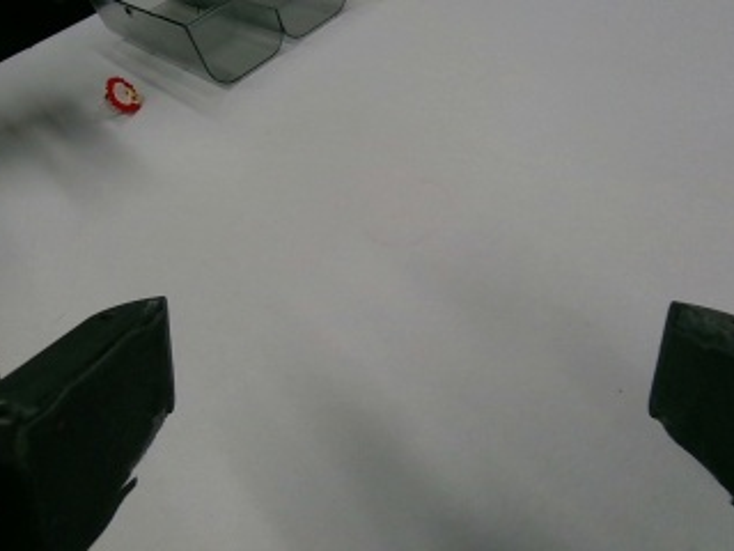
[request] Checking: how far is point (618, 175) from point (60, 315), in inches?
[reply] Straight line: 9.6 in.
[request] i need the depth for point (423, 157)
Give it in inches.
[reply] I'd say 9.0 in.
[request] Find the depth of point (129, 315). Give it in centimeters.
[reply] Around 8.2 cm.
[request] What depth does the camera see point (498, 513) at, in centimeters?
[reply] The camera is 13.3 cm from point (498, 513).
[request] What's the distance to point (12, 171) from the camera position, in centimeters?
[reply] I'd estimate 32.2 cm.
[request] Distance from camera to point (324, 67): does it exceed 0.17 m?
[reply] yes
